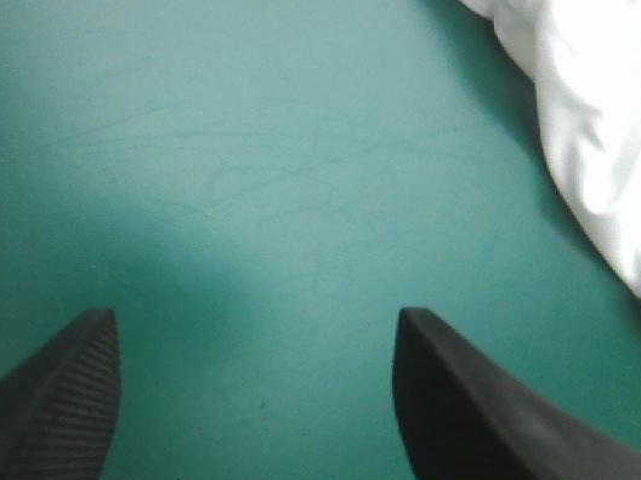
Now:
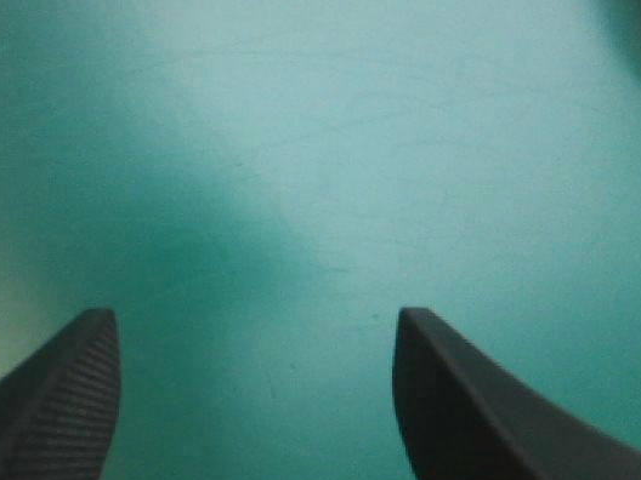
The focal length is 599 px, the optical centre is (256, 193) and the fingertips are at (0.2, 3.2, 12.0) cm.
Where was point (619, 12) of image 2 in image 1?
[472, 60]
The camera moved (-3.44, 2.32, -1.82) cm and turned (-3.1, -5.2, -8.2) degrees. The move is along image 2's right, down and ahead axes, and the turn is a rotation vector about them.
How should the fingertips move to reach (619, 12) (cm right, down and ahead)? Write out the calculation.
Match in image 1: (472, 60)
Lens distortion: small
Corrected for the turn = (472, 60) rotated by (3.1, 5.2, 8.2) degrees = (559, 58)
Disparity in x = 559 - 619 = -60 px
Pixels from centre = 559 - 256 = 303 px
Depth = (focal length * move right - pixels from centre * move ahead) / disparity = (599 * (-3.44) - 303 * (-1.82)) / (-60) = (-2060.56 - (-551.46)) / (-60) = -1509.1 / (-60) = 25.2 cm
Right of the camera ~ 15.1 cm
Down from the camera ~ -7.5 cm
From the fingertips = (right, down, depth) - fingertips = (15.1, -7.5, 25.2) - (0.2, 3.2, 12.0) = (14.9, -10.7, 13.2) cm
Between the fingers? no
